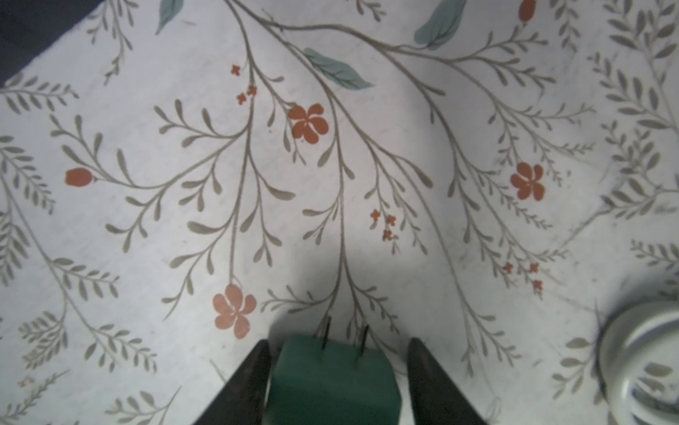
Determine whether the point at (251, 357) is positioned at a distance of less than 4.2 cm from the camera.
no
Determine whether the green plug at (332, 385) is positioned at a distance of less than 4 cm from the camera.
no
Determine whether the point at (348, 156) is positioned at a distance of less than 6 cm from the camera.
no
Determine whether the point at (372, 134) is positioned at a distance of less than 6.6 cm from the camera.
no
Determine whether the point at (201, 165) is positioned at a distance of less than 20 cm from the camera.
yes
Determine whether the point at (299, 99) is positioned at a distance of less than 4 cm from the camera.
no
